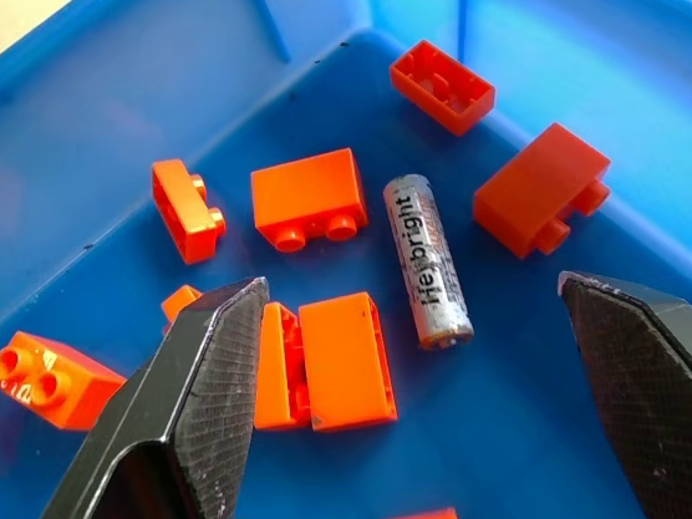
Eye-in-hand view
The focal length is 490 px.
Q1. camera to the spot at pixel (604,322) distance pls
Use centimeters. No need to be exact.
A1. It's roughly 8 centimeters from the lens.

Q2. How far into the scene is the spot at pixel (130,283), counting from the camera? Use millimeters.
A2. 159 millimeters.

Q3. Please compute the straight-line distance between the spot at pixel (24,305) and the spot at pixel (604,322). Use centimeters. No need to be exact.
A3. Close to 17 centimeters.

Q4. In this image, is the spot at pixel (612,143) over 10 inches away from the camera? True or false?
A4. False.

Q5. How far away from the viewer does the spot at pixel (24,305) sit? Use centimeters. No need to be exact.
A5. It's 17 centimeters away.

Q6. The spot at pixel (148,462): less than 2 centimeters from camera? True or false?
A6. False.

